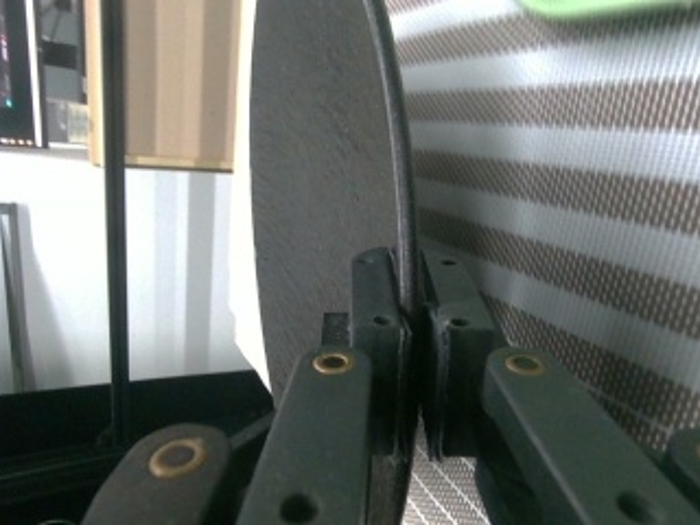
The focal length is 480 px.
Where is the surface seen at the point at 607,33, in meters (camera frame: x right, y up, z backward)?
(0.067, 0.060, -0.122)

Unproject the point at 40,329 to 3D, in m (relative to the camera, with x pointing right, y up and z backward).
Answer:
(-0.821, -0.177, -1.259)

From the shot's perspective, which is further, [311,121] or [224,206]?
[224,206]

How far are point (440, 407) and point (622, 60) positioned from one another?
0.332ft

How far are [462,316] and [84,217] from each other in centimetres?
137.7

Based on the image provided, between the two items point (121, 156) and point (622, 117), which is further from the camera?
point (121, 156)

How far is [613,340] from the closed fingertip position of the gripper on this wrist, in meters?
0.060

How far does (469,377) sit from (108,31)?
3.785 ft

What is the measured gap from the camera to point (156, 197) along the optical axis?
4.410 ft

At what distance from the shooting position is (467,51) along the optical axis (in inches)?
6.62

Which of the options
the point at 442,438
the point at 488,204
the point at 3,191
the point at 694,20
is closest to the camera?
the point at 442,438

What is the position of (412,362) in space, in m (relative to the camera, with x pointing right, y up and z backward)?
(0.011, -0.018, -0.085)

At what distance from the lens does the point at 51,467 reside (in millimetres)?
1043

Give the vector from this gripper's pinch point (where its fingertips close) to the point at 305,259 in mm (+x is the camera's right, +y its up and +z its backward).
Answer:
(-30, 9, -88)

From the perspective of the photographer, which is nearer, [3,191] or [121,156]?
[121,156]

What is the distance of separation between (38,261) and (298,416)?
1409 millimetres

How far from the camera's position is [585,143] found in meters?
0.129

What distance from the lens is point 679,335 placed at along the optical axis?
4.28 inches

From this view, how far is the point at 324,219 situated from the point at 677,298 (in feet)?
0.381

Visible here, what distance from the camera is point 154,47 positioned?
1.273m

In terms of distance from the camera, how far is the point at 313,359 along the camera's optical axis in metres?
0.074

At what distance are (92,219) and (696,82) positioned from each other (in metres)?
1.382

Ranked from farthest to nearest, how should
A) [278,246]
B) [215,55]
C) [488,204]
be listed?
[215,55] → [278,246] → [488,204]

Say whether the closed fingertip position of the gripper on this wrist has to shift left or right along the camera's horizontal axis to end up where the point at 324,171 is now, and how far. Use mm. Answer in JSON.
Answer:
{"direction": "left", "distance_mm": 20}

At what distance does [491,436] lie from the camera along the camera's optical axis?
7.5 centimetres

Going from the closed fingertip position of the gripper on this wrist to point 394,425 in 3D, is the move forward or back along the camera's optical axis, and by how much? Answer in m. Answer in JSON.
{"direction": "back", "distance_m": 0.032}

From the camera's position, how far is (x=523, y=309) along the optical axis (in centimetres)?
14.9
